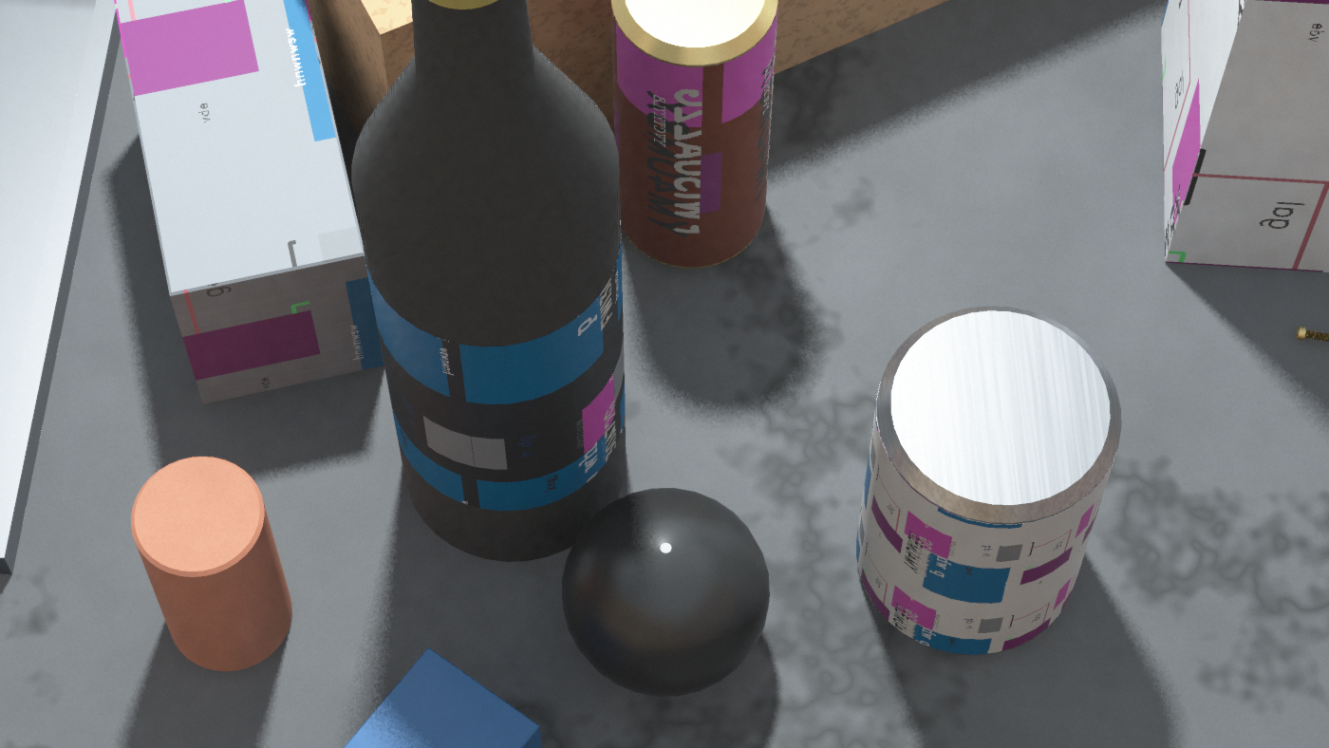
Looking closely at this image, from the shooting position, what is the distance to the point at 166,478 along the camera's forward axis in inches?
34.68

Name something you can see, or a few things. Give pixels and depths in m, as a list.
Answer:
- can [693, 124]: 0.921 m

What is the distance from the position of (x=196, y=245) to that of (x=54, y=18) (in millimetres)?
176

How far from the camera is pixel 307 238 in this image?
0.923 m

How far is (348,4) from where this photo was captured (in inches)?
36.98

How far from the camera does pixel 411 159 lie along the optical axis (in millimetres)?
772

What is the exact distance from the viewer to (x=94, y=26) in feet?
3.410

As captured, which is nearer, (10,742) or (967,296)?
(10,742)

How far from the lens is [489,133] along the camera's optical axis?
759 mm

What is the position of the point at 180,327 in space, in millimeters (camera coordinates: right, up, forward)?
(-158, 15, 933)

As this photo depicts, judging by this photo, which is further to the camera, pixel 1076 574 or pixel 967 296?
pixel 967 296

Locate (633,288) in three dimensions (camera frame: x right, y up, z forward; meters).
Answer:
(-0.011, 0.030, 1.003)

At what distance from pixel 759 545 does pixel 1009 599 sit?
0.099 metres

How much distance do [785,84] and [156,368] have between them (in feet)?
0.821

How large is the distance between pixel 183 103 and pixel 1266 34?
0.353m

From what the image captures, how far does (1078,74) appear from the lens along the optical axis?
3.433 ft

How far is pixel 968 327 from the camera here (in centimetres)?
87.0
